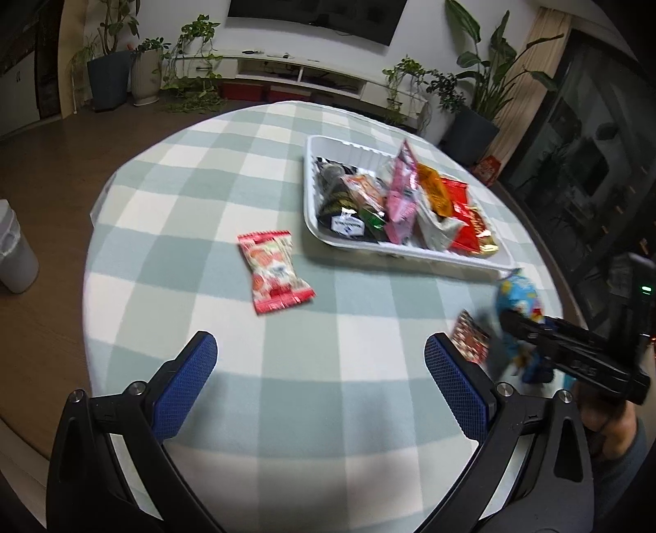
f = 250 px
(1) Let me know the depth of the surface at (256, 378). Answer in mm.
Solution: Approx. 144 mm.
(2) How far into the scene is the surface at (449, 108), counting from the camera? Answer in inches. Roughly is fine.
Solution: Approx. 65 in.
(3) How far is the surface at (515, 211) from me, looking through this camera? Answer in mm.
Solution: Approx. 1820 mm.
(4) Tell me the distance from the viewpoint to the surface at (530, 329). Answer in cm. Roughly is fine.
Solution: Approx. 15 cm.
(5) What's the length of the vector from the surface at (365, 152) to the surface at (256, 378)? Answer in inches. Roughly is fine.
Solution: Approx. 12 in.
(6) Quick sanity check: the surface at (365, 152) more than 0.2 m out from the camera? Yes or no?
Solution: Yes.
